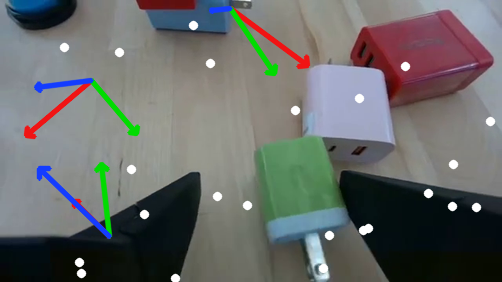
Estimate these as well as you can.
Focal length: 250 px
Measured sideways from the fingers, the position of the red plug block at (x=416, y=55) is 0.079 metres to the right.
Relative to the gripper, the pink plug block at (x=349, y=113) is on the right.
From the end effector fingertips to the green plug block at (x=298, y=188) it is 0.012 metres.
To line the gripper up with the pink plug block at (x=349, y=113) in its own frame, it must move 0.025 metres up.
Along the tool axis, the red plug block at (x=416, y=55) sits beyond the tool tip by 0.048 metres.
